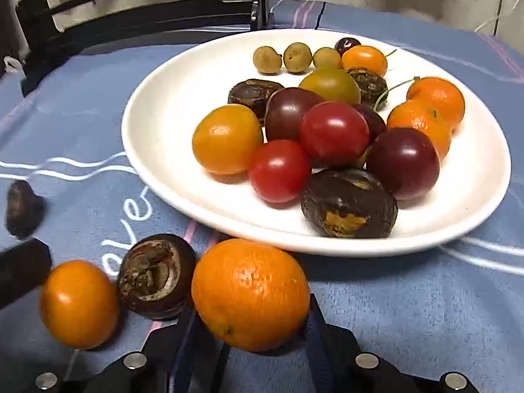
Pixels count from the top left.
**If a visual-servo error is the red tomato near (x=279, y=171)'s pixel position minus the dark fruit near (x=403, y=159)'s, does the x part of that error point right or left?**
left

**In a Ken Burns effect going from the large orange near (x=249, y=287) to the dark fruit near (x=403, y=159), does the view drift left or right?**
right

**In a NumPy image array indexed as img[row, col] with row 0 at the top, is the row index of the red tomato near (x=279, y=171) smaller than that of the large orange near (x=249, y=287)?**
yes

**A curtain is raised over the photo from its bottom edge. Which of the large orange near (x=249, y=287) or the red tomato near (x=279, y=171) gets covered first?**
the large orange

